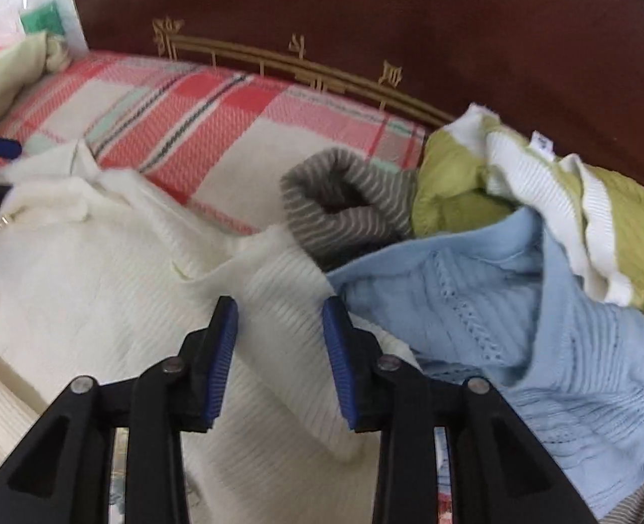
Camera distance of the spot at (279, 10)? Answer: Depth: 15.8 cm.
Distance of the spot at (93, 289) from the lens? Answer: Depth: 11.9 cm.
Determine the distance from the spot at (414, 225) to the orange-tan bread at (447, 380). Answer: The camera can't see the orange-tan bread from here.
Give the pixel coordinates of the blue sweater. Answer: (517, 325)
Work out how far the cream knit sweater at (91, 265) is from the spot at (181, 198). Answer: It comes to 6.2 cm.
